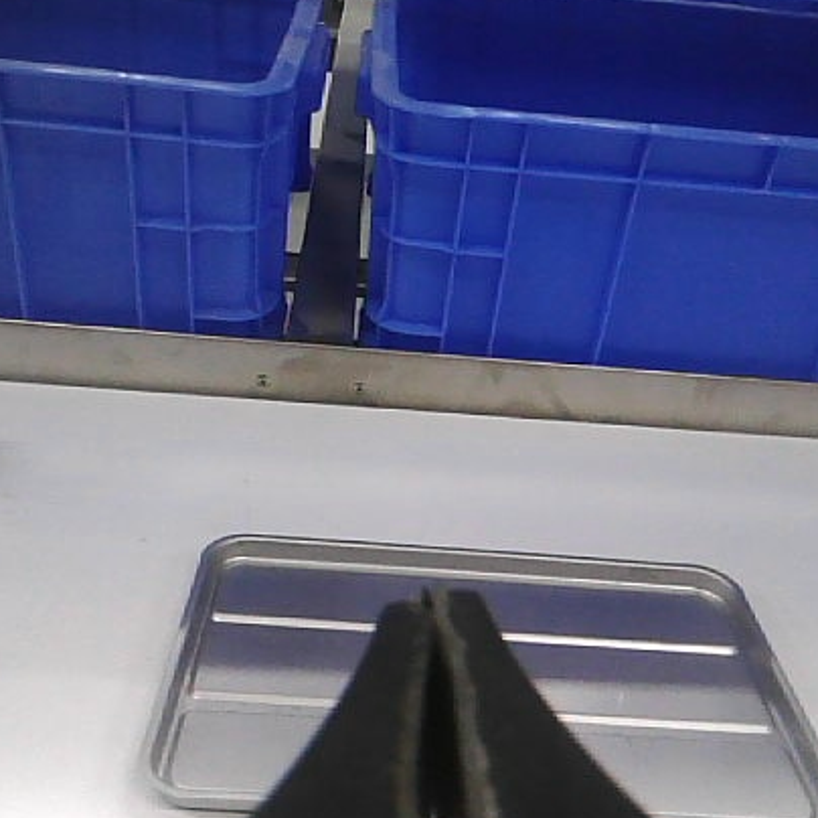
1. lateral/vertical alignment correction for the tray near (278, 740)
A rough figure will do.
left 2 inches, then down 6 inches
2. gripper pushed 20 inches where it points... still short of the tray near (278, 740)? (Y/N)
N
